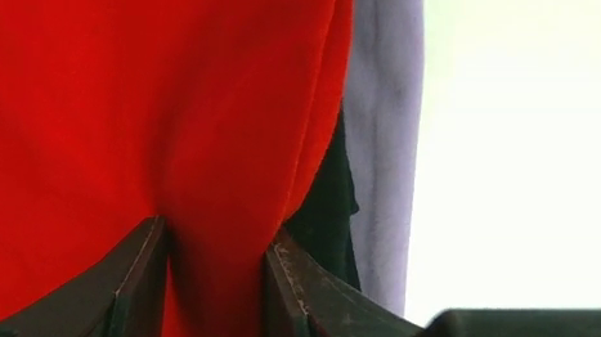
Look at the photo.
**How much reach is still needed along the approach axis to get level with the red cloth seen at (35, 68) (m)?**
about 0.042 m

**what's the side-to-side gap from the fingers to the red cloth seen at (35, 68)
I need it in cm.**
left 5.0 cm

